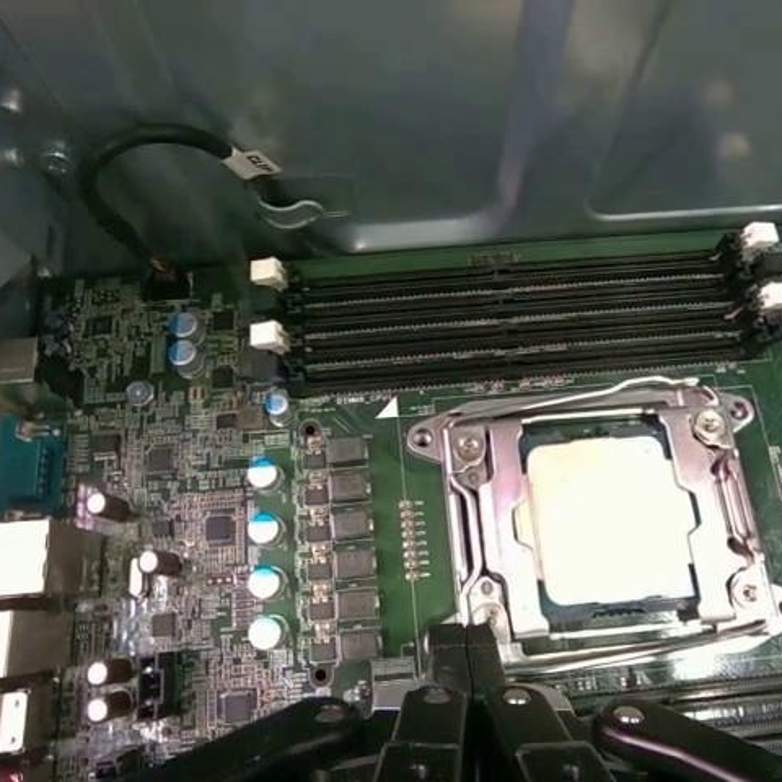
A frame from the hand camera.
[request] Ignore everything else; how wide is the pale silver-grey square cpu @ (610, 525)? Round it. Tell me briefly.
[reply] About 4 cm across.
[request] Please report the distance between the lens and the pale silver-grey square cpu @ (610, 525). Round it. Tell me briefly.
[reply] 17 cm from the camera.
